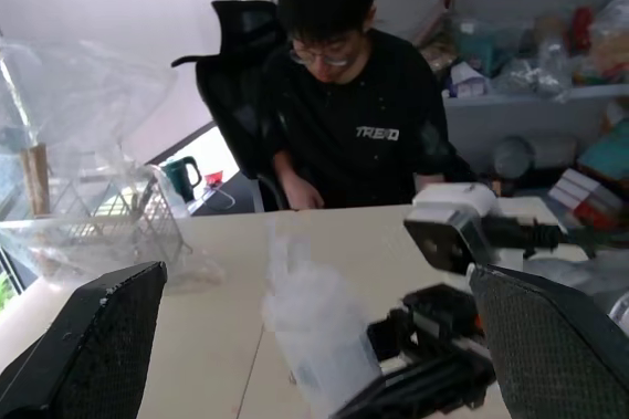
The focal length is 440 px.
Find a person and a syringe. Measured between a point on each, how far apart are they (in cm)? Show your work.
Person: at (353, 87), depth ≈ 90.4 cm
Syringe: at (332, 365), depth ≈ 20.9 cm
Offset in the image plane ≈ 40.7 cm
Depth offset = 90.4 − 20.9 = 69.5 cm
Total distance = √(offset in the image plane² + depth offset²) = √(40.7² + 69.5²) = 80.5 cm
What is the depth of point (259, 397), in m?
0.412
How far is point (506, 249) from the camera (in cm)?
23.4
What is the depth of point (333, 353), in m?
0.208
